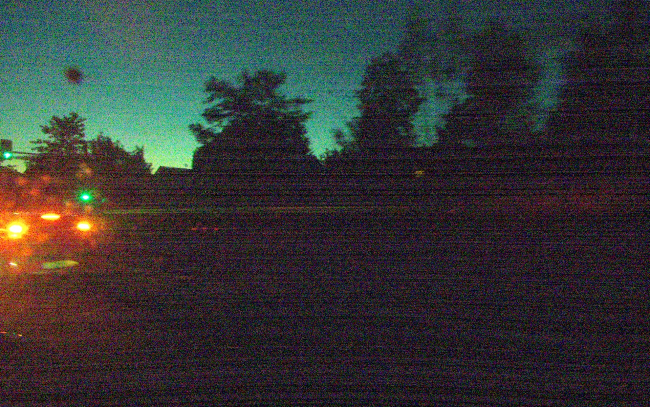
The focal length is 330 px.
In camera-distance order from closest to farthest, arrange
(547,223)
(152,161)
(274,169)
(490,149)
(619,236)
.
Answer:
(619,236), (547,223), (490,149), (274,169), (152,161)

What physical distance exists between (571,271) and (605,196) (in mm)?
6834

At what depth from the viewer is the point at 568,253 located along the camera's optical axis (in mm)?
10396

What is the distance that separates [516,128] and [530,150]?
1.17m

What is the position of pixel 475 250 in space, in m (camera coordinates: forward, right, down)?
(11.60, 5.23, 1.38)

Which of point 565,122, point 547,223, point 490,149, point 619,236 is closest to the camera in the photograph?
point 619,236

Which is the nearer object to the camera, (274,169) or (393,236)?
(393,236)

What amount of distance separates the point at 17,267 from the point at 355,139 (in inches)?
623

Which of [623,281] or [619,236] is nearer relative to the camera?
[623,281]

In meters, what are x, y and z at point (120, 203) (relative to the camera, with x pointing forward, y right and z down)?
(33.70, -20.75, -0.59)

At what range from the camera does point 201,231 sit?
62.5ft

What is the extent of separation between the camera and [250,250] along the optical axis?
13.1 metres

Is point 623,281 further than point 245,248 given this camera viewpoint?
No

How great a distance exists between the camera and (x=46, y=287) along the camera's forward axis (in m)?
6.51

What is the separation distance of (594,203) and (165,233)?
2172 cm

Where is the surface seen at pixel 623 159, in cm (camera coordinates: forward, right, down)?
(1300, 1167, -190)

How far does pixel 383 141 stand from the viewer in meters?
19.6

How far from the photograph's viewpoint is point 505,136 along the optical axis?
1614cm

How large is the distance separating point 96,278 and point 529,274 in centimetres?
1039

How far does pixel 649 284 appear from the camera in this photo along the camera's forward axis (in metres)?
7.33

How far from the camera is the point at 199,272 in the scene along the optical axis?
827 cm

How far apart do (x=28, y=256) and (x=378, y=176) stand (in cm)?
1552

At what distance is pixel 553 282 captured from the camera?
7490mm
